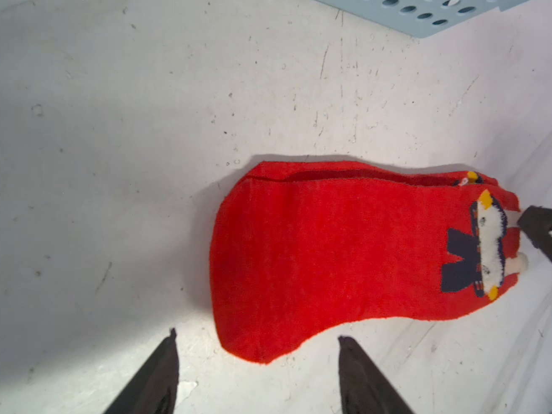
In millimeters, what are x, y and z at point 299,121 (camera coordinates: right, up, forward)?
(13, 46, 159)

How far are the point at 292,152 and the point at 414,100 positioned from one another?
10.8cm

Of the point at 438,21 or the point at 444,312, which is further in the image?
the point at 444,312

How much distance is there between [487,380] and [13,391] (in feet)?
1.068

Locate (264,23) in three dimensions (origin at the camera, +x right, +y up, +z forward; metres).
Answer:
(-0.006, 0.092, 0.146)

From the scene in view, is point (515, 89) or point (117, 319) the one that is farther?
point (515, 89)

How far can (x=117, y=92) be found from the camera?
11.6 centimetres

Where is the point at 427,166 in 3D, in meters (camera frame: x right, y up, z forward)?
(0.110, 0.028, 0.211)

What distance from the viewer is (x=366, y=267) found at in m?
0.173

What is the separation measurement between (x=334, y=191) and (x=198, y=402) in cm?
12.1

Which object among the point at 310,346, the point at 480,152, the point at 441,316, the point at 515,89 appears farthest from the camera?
the point at 515,89

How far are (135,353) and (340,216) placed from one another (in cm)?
11.9

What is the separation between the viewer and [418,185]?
0.194 m

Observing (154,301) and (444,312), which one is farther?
(444,312)

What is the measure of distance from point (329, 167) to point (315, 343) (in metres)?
0.096

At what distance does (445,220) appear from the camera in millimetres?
204

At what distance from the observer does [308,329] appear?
0.157 meters

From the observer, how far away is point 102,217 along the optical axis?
0.379 ft

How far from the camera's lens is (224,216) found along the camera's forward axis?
0.139m

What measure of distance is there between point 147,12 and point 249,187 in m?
0.087

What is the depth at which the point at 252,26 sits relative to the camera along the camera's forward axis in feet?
0.469

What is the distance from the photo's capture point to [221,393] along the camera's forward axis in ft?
0.468

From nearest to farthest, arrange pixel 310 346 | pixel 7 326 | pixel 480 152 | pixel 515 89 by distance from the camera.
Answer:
1. pixel 7 326
2. pixel 310 346
3. pixel 480 152
4. pixel 515 89
